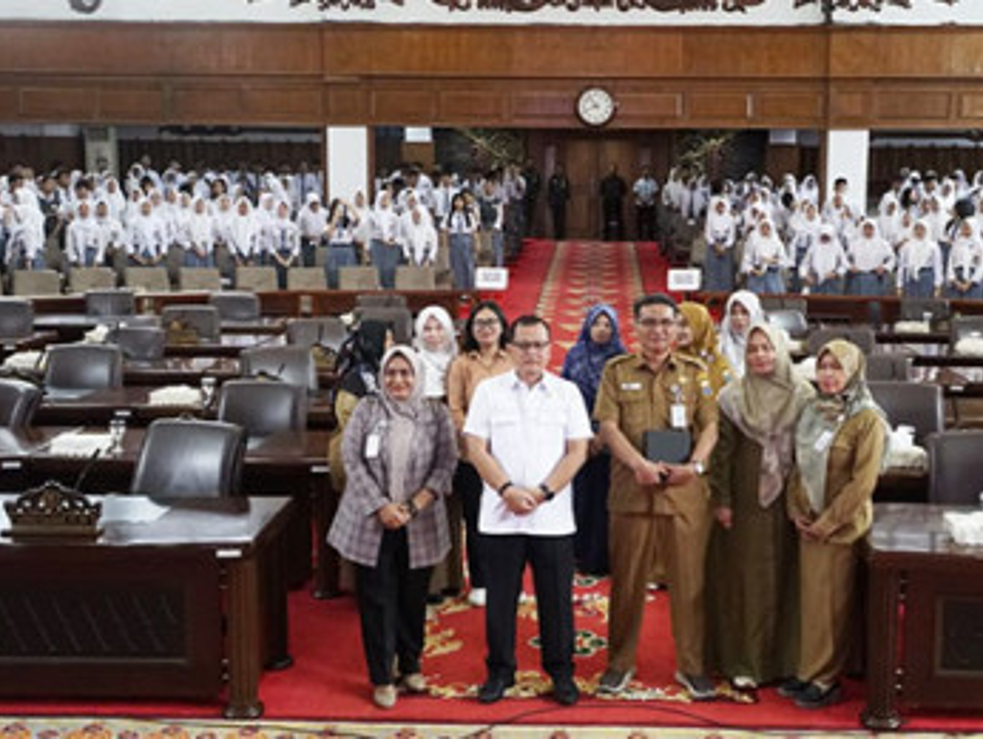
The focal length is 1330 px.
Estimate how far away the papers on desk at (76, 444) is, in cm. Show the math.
Opposite edges: (48, 443), (113, 446)
True size: about 31.7 cm
Size in pixels = sqrt((113 - 48)^2 + (446 - 443)^2) = 65 px
Depth = focal length * true size / size in pixels = 1330 * 31.7 / 65 = 648.6 cm
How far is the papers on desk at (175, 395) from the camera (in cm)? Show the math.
Opposite edges: (148, 394), (203, 396)
True size: about 31.8 cm
Size in pixels = sqrt((203 - 148)^2 + (396 - 394)^2) = 55 px
Depth = focal length * true size / size in pixels = 1330 * 31.8 / 55 = 769.0 cm
